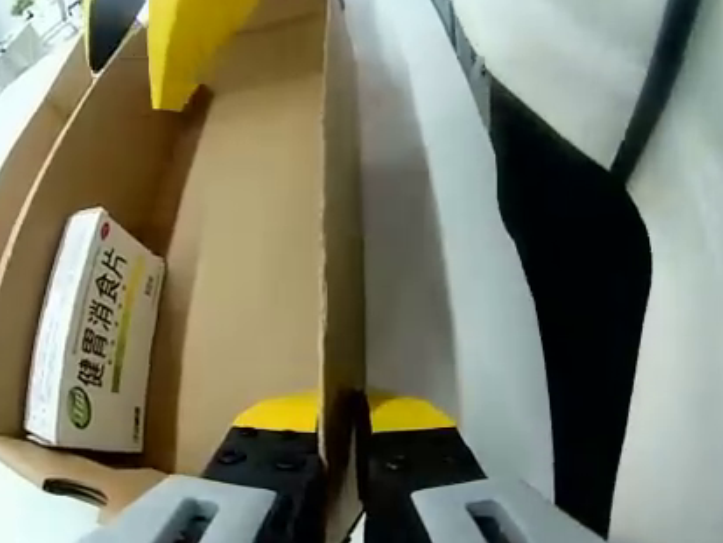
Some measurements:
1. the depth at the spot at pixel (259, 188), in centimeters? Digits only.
21.8
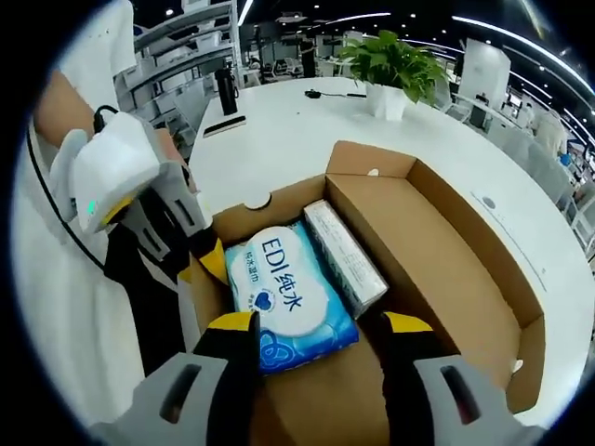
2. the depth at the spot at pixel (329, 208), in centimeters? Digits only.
20.7
